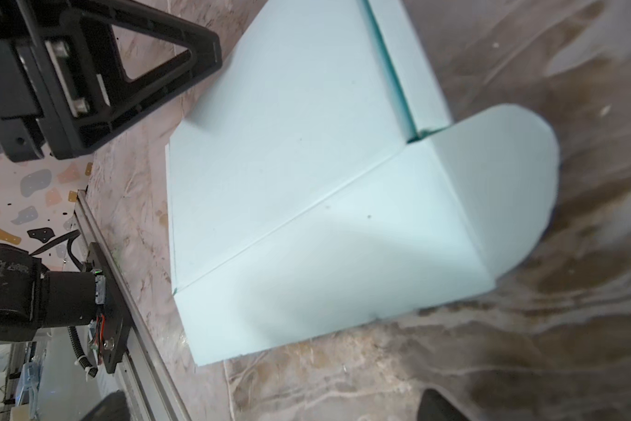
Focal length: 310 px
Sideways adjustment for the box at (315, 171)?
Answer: Right: 0.7 inches.
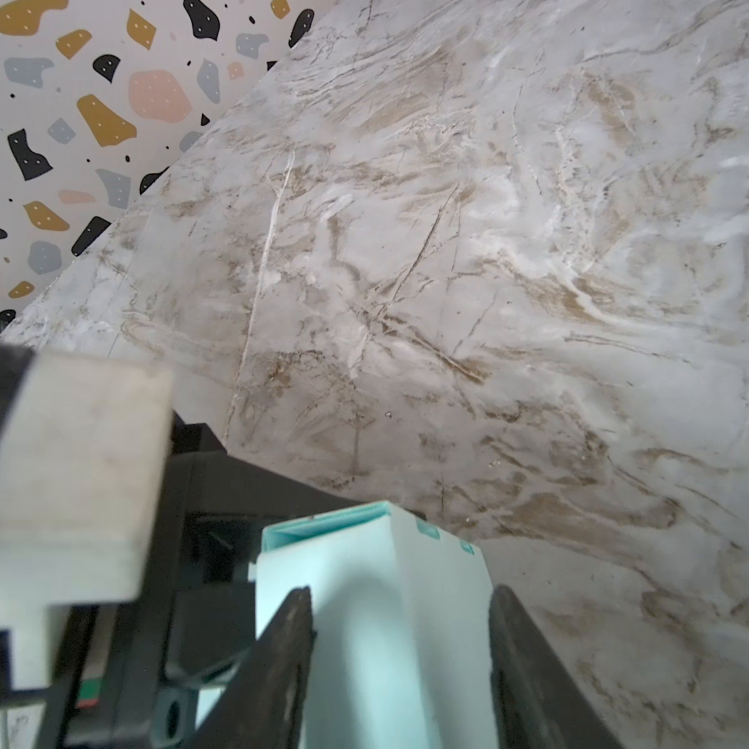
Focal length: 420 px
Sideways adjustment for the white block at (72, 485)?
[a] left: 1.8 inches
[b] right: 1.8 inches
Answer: a
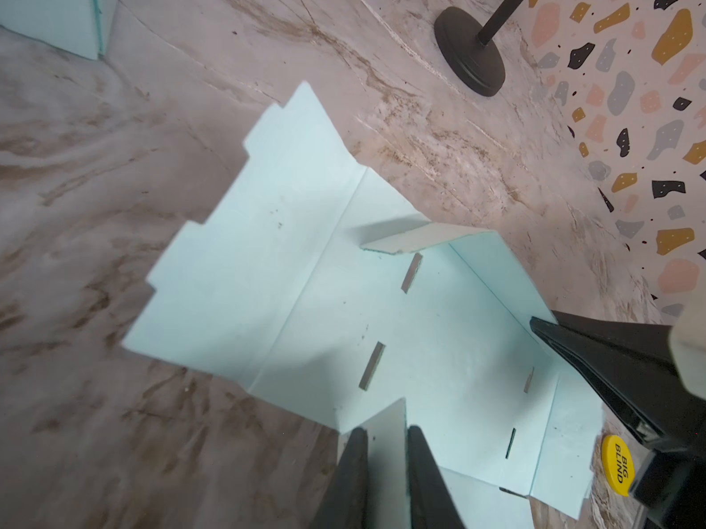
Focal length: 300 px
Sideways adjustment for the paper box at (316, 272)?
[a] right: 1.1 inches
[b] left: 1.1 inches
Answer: b
